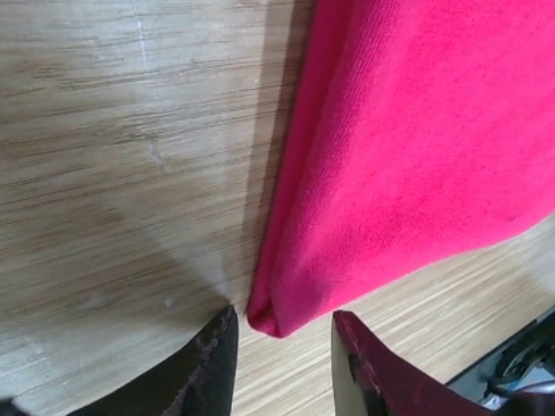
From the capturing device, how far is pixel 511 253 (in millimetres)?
285

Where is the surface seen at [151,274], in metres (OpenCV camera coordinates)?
(-0.029, 0.016, 0.120)

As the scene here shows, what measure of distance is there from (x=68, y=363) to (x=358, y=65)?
94 mm

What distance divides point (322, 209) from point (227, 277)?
0.031 m

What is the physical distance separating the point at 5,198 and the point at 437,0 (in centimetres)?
9.7

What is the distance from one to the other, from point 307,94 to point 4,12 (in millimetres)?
61

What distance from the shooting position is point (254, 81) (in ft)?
0.355

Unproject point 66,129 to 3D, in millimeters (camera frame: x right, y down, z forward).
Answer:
(-35, -13, 89)

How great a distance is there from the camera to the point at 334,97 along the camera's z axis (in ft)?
0.386

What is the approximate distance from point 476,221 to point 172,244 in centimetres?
13.1

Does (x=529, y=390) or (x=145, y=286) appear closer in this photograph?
(x=145, y=286)

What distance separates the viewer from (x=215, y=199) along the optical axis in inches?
4.72

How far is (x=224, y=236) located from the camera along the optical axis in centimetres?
12.9

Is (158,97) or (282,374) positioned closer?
(158,97)

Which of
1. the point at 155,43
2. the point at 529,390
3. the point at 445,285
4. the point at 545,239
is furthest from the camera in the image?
the point at 529,390

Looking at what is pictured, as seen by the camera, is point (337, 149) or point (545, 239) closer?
point (337, 149)

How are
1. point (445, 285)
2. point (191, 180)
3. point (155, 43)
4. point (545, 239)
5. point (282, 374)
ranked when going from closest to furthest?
1. point (155, 43)
2. point (191, 180)
3. point (282, 374)
4. point (445, 285)
5. point (545, 239)

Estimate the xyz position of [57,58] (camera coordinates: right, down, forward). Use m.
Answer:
(-0.034, -0.023, 0.083)

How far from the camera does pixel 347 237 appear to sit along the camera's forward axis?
14.9 centimetres

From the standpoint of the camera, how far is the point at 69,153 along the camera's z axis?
92 millimetres

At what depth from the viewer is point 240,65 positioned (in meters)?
0.104

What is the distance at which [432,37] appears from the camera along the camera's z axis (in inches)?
4.90
